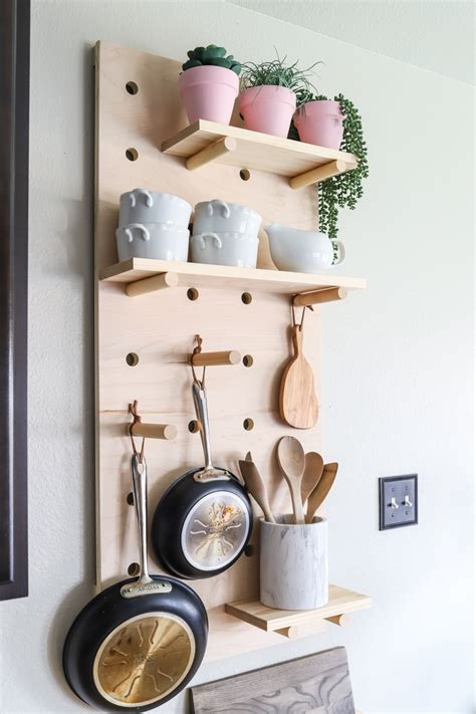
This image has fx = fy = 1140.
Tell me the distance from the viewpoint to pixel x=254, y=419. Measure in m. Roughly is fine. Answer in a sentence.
From where the picture was taken, pixel x=254, y=419 is about 2.13 m away.
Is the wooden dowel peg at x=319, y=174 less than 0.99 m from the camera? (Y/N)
N.
